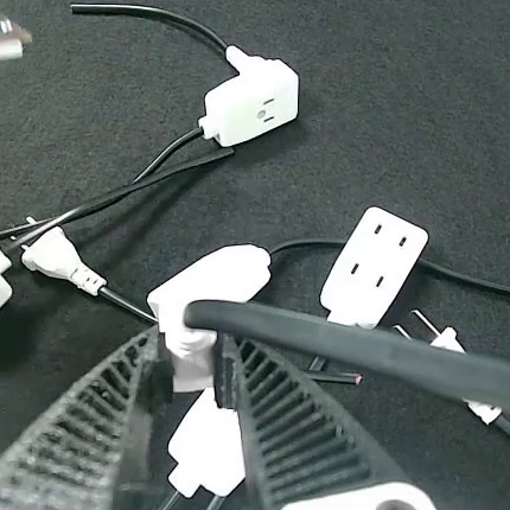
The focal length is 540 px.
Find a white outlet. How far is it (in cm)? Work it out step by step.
Location: (382, 250)
Edge pixels: (340, 253), (400, 288)
Size in pixels = sqrt((400 - 340)**2 + (288 - 253)**2) = 69 px
Actual size ~ 2.9 cm
Depth = focal length * actual size / size in pixels = 540 * 2.9 / 69 = 22.7 cm
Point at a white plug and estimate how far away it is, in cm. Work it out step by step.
Location: (257, 101)
Edge pixels: (211, 91), (296, 117)
Size in pixels = sqrt((296 - 211)**2 + (117 - 91)**2) = 89 px
Actual size ~ 5.0 cm
Depth = focal length * actual size / size in pixels = 540 * 5.0 / 89 = 30.3 cm
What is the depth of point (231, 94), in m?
0.277
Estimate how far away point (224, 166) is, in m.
0.290
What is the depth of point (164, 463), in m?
0.217
